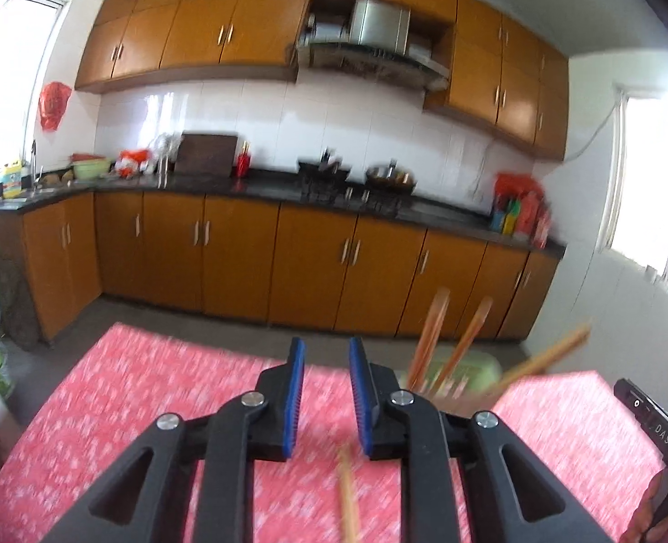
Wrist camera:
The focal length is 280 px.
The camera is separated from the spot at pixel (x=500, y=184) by 177 cm.
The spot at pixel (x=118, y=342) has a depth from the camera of 36 cm.
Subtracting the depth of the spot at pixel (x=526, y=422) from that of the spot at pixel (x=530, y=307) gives 128 cm.
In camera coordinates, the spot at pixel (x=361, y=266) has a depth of 143 cm.
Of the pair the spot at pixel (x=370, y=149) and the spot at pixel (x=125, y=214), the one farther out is the spot at pixel (x=370, y=149).
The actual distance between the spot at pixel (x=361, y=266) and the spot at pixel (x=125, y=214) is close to 132 cm.
